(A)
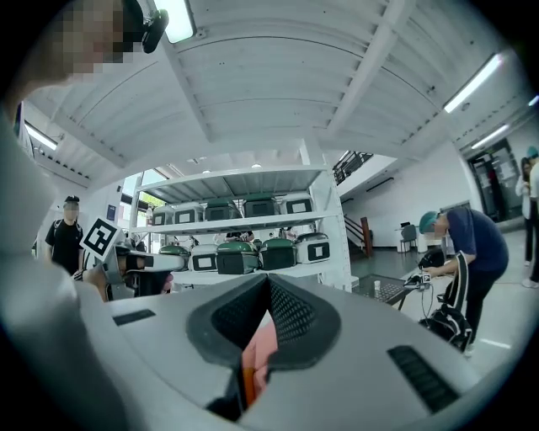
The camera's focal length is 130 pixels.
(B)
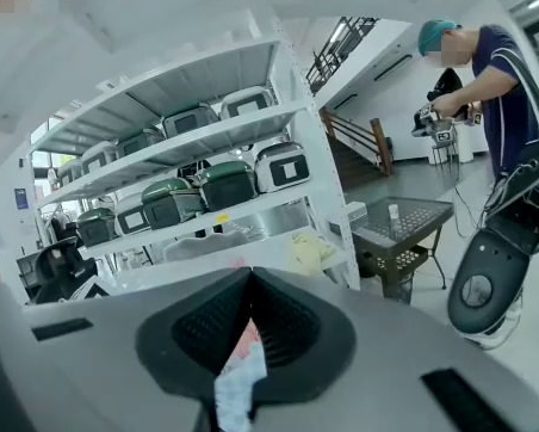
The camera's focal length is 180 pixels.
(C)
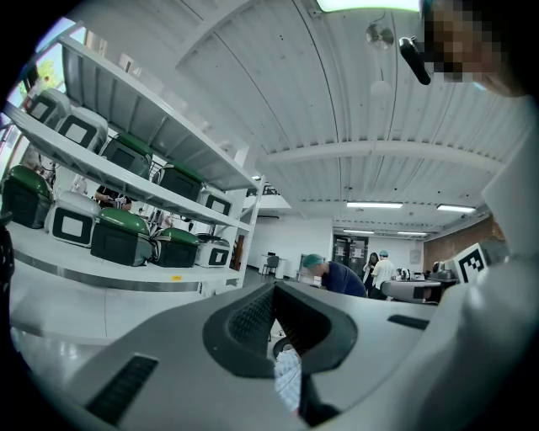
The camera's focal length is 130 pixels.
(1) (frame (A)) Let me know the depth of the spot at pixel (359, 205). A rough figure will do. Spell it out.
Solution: four hundred ninety-seven centimetres
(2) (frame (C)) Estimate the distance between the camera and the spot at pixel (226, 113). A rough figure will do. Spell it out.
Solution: one hundred thirty-seven centimetres
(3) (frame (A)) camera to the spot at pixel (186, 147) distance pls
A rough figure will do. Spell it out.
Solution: one hundred seventy centimetres
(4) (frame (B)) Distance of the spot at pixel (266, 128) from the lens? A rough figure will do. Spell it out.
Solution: one hundred eleven centimetres
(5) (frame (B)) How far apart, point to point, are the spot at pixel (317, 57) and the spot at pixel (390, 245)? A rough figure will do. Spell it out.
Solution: six hundred six centimetres
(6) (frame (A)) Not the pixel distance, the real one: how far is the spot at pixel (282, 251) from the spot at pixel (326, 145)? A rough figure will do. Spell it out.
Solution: one hundred eighty-five centimetres
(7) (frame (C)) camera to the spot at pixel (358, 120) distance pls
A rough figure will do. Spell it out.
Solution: one hundred eighteen centimetres
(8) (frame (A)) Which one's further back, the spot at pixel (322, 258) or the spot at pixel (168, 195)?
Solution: the spot at pixel (168, 195)
